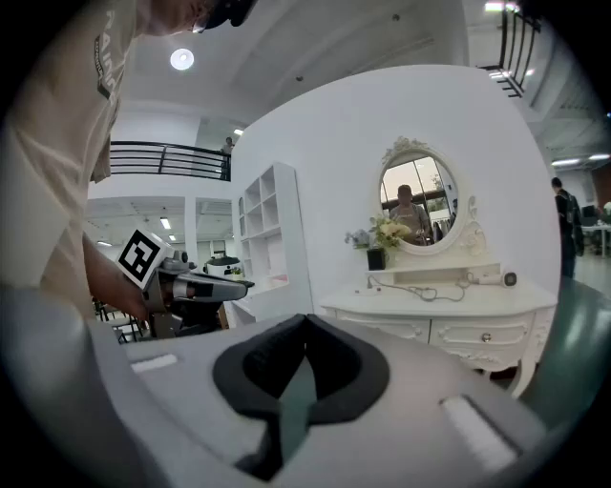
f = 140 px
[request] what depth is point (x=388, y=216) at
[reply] That's 83 centimetres.
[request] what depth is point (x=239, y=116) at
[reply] That's 305 centimetres.
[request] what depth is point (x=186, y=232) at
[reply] That's 224 centimetres.
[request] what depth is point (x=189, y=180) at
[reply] That's 233 centimetres.
